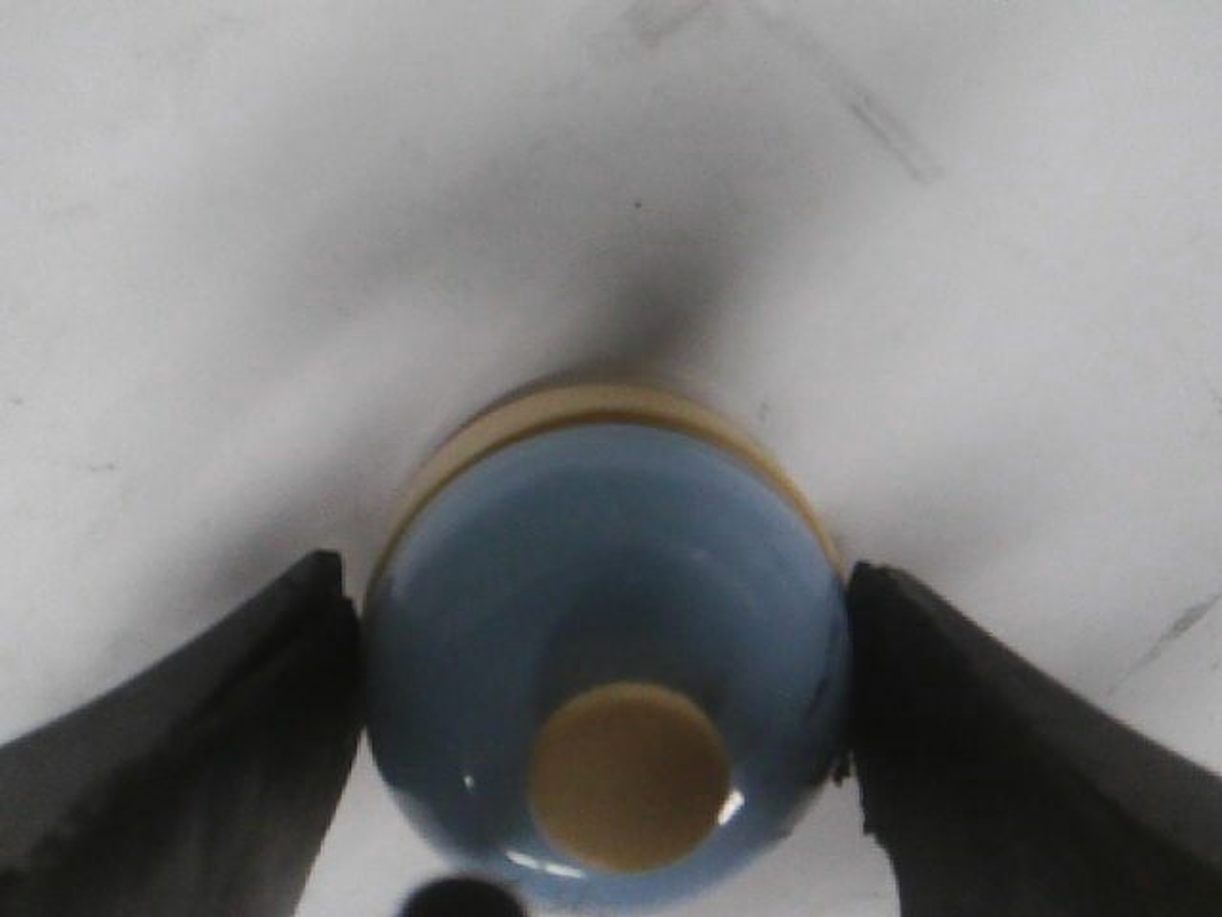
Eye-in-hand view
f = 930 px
The cream knob measures 0.02 metres across.
From the bell at (573, 554) to the cream knob at (627, 772) it is 0.02 metres.
The depth of the bell is 0.10 metres.
